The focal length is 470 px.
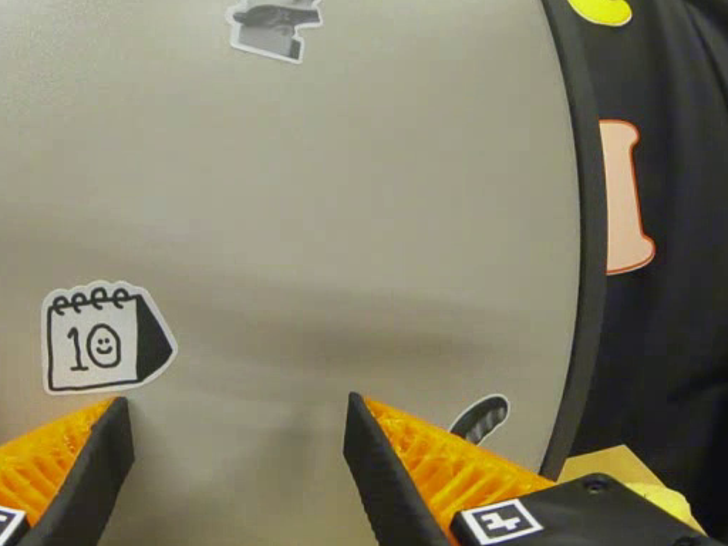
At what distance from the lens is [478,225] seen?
196 mm

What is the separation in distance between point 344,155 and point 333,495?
6.30 inches

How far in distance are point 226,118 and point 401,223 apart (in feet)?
0.26

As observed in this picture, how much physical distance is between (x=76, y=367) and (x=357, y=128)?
137 mm

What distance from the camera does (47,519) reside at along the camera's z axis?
0.06 metres

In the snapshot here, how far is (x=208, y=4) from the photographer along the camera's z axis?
4.90 inches

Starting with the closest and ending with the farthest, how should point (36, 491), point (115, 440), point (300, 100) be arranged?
point (36, 491), point (115, 440), point (300, 100)

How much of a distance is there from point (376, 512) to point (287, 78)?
16.1 centimetres

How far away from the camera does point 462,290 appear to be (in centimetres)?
19.7

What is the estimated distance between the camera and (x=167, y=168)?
0.417 feet

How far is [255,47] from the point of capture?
136mm

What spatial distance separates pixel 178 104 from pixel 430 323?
13.7 centimetres

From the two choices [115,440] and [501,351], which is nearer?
[115,440]

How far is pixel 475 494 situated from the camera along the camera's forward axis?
9.7 centimetres

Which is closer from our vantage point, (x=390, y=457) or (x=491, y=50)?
(x=390, y=457)

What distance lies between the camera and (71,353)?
0.389ft

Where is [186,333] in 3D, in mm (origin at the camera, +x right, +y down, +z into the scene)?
(-56, 23, 137)

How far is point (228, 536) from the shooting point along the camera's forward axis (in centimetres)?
15.7

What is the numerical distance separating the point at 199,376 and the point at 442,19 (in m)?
0.20

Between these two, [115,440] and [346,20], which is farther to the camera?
[346,20]

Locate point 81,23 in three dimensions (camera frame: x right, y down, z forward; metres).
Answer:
(-0.086, -0.091, 0.103)

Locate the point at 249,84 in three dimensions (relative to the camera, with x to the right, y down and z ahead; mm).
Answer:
(-36, -72, 137)

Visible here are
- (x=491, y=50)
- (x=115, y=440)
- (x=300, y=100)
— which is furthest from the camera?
(x=491, y=50)
